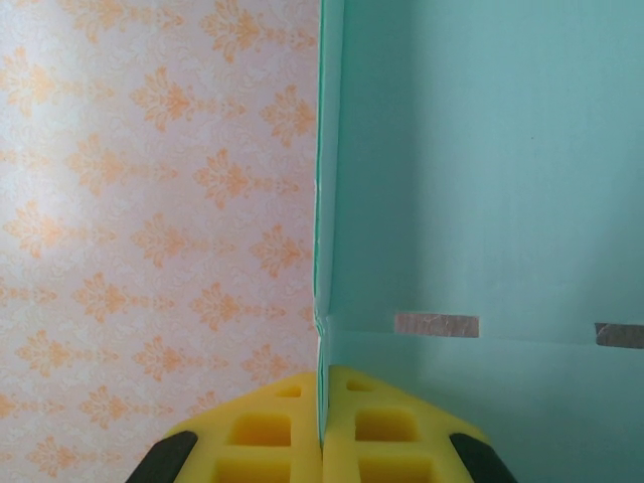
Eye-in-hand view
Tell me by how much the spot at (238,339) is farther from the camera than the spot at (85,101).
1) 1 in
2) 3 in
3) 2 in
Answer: 2
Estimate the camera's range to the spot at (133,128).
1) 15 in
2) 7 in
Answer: 1
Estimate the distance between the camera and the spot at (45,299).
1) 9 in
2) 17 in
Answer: 2
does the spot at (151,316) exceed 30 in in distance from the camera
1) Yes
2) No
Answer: 2
